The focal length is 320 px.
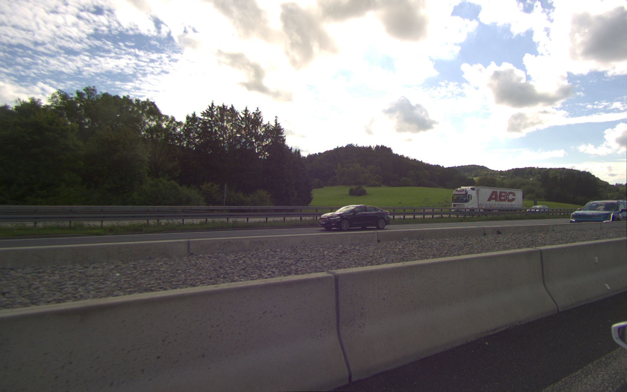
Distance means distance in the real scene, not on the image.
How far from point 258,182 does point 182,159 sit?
14.6 meters

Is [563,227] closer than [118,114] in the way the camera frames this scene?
Yes

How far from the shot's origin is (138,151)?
31593 millimetres

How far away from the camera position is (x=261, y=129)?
6291 centimetres

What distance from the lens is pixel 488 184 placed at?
48.0 m

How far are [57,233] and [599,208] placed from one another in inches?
1139

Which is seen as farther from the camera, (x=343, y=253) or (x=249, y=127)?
(x=249, y=127)

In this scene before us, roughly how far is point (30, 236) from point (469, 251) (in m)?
16.7

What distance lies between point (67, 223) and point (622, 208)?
2987cm

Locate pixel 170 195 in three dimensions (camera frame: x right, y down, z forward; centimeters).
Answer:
(-1527, -32, 3387)

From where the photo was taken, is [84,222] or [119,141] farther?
[119,141]

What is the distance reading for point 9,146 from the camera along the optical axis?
26.4m

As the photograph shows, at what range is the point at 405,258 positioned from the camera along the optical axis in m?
4.63

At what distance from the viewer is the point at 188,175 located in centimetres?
6051

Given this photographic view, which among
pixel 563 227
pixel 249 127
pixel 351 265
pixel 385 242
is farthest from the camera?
pixel 249 127

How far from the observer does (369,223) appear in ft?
64.3

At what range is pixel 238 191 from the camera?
49.9m

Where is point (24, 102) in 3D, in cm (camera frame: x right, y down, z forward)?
(-2568, -809, 2835)

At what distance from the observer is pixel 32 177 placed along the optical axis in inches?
1107

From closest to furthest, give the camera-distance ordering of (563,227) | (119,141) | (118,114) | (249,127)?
(563,227)
(119,141)
(118,114)
(249,127)

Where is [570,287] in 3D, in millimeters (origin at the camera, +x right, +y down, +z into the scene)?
(3787, 1271, 4780)

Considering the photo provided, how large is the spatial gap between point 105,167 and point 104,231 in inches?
727

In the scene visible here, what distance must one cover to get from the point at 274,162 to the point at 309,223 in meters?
40.5
